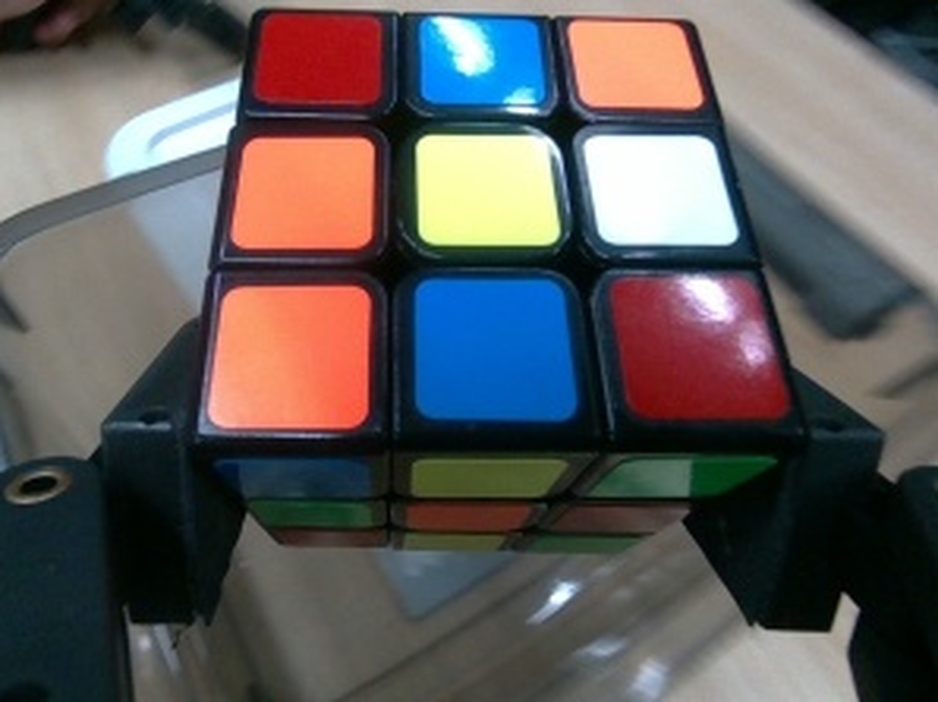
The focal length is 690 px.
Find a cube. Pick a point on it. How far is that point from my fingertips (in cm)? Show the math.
Where the fingertips would meet: pixel (440, 363), depth ≈ 11.2 cm
Cube: pixel (492, 212), depth ≈ 7.5 cm
Forward = object depth - fingertip depth = 7.5 - 11.2 = -3.7 cm
Right of the fingertips ≈ 0.3 cm
Down from the fingertips ≈ -1.9 cm
Distance = √(forward² + right² + down²) = √((-3.7)² + 0.3² + (-1.9)²) = 4.2 cm
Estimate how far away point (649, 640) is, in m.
0.25
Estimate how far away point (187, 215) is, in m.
0.19
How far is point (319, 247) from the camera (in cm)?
7.3
